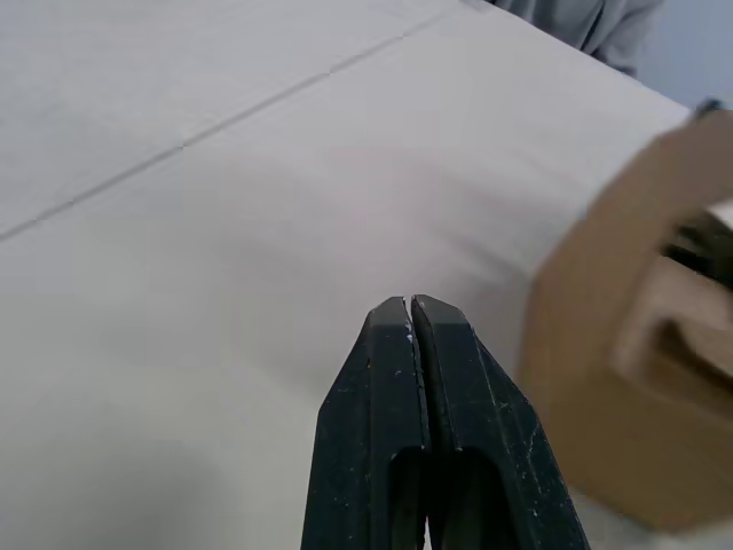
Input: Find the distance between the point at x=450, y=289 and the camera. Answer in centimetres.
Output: Relative to the camera, the point at x=450, y=289 sits at a depth of 21.6cm.
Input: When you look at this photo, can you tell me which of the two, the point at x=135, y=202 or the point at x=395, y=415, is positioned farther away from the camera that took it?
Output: Of the point at x=135, y=202 and the point at x=395, y=415, the more distant from the viewpoint is the point at x=135, y=202.
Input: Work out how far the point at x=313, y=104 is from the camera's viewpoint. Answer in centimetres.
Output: From the lens, the point at x=313, y=104 is about 30.6cm away.
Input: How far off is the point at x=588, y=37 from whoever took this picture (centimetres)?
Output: The point at x=588, y=37 appears at a camera distance of 80.9cm.
